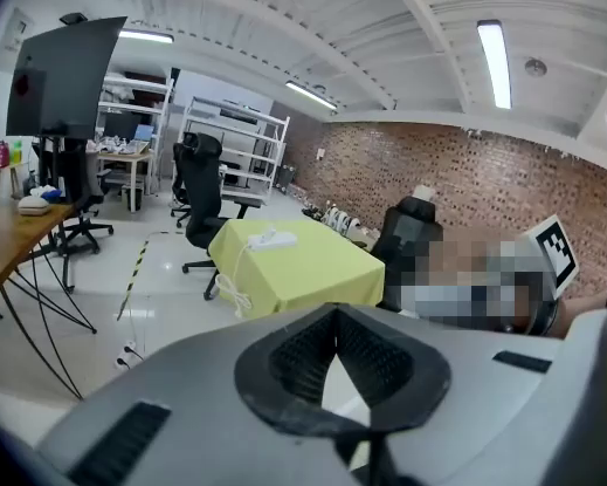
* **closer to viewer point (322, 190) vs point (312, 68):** point (312, 68)
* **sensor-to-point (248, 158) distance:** 444 centimeters
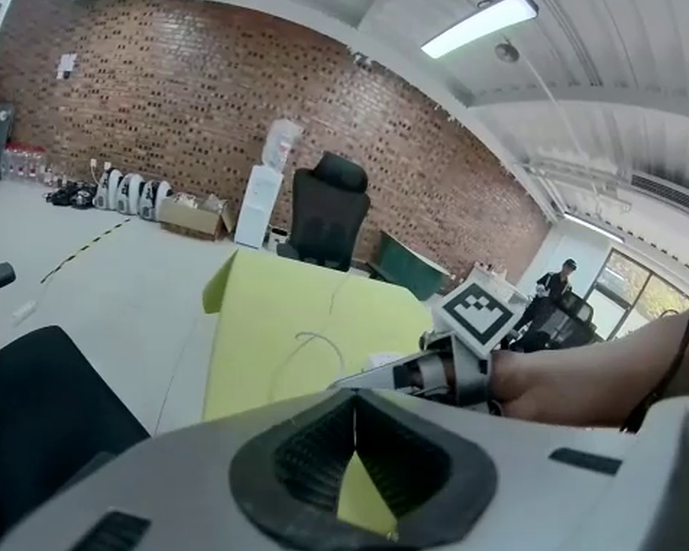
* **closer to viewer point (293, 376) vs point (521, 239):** point (293, 376)
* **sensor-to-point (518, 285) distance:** 409 centimeters
